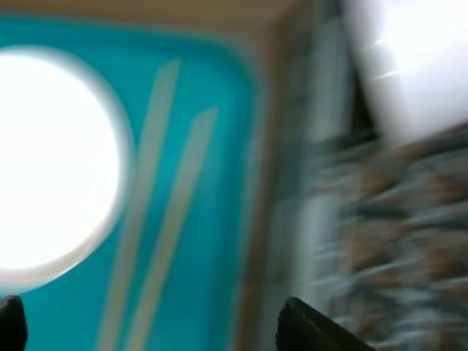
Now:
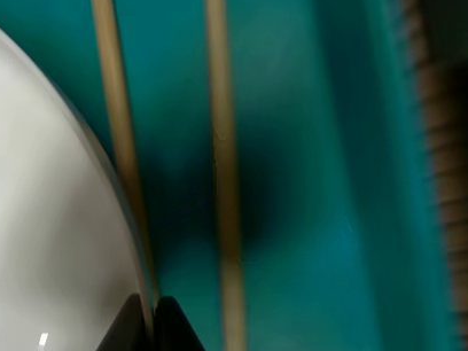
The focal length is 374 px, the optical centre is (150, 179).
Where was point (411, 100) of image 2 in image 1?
[251, 212]
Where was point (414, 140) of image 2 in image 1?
[247, 226]
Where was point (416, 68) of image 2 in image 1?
[257, 202]
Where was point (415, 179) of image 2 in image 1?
[242, 239]
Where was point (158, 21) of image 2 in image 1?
[177, 145]
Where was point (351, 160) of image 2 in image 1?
[226, 226]
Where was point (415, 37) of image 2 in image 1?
[260, 191]
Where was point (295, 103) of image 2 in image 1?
[214, 197]
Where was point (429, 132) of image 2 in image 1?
[254, 226]
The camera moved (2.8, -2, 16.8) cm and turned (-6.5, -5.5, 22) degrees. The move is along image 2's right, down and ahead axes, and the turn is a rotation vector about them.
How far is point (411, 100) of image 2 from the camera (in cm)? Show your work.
In image 1: (251, 212)
Lens distortion: small
Without the rotation = (251, 212) rotated by (6.5, 5.5, -22) degrees = (287, 122)
Disparity in x = 287 - 411 = -124 px
Pixels from centre = 287 - 150 = 137 px
Depth = (focal length × move right - pixels from centre × move ahead) / disparity = (374 × 2.8 - 137 × 16.8) / (-124) = (1047.2 - 2301.6) / (-124) = -1254.4 / (-124) = 10.1 cm
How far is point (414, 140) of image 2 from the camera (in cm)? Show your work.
In image 1: (247, 226)
Lens distortion: small
Without the rotation = (247, 226) rotated by (6.5, 5.5, -22) degrees = (288, 137)
Disparity in x = 288 - 414 = -126 px
Pixels from centre = 288 - 150 = 138 px
Depth = (focal length × move right - pixels from centre × move ahead) / disparity = (374 × 2.8 - 138 × 16.8) / (-126) = (1047.2 - 2318.4) / (-126) = -1271.2 / (-126) = 10.1 cm
